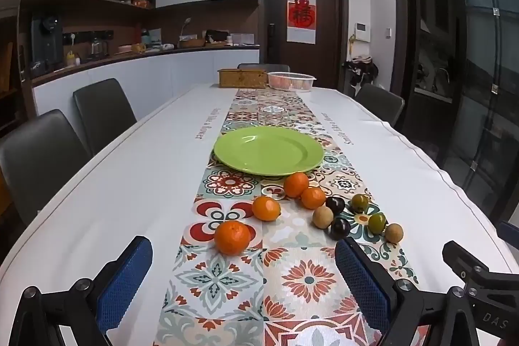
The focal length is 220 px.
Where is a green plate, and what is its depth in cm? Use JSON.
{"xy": [261, 150], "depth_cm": 45.5}
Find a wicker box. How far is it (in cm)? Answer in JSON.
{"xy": [229, 77], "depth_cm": 108.9}
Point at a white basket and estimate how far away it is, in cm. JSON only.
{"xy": [279, 80], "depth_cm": 106.7}
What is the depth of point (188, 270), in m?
0.220
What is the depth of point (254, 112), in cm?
70.6
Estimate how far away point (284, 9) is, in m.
1.937
